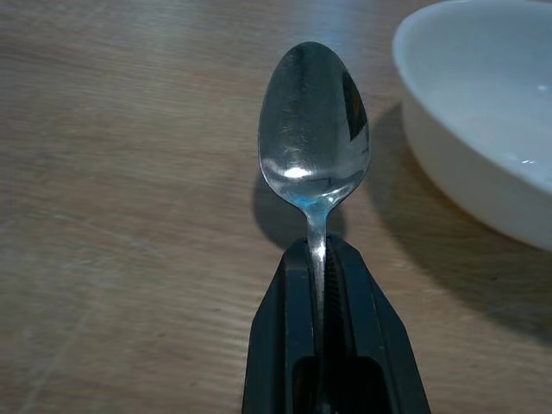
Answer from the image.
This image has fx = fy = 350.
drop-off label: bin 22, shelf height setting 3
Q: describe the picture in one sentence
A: A black gripper holds a shiny metal spoon over a wood-grain tabletop, with part of a white bowl at the right.
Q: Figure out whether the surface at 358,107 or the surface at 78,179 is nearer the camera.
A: The surface at 358,107.
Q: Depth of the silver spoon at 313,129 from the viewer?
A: 116 mm.
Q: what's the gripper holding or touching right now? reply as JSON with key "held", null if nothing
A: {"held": "metal spoon"}
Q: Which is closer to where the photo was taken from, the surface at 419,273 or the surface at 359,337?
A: The surface at 359,337.
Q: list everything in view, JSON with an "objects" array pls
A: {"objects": ["spoon", "white bowl", "black gripper", "wood-grain tabletop"]}
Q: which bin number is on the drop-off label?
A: The drop-off label says bin 22.
